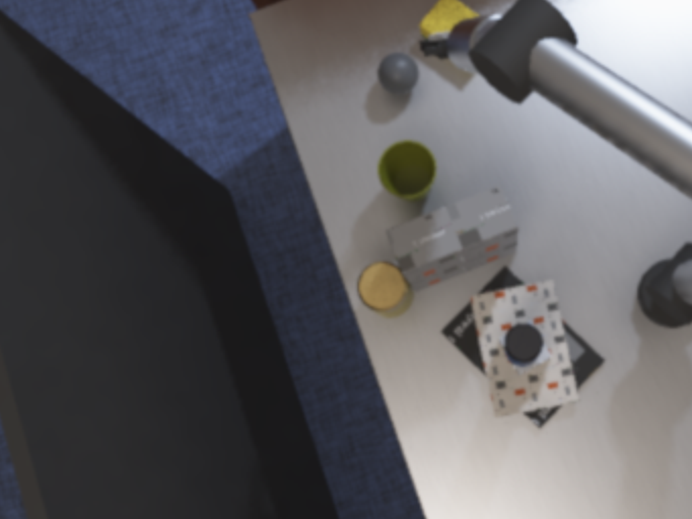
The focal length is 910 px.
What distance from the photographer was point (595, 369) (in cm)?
135.3

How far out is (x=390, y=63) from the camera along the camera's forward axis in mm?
1430

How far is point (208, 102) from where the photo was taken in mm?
2471

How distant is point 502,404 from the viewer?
1359 millimetres

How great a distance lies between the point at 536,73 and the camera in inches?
35.90

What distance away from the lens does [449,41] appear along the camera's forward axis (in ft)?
3.570

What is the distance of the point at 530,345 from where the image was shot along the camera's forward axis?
3.900ft

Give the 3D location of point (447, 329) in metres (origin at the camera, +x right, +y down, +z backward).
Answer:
(0.161, 0.109, -1.402)

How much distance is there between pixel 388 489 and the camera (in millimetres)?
2224

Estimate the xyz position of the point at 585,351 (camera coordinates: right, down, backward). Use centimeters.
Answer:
(36.9, 14.2, -136.0)

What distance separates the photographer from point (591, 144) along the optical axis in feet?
4.655

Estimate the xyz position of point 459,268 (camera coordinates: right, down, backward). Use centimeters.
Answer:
(17.6, 1.4, -136.6)

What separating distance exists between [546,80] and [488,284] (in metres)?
0.545

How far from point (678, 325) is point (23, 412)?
0.900 meters
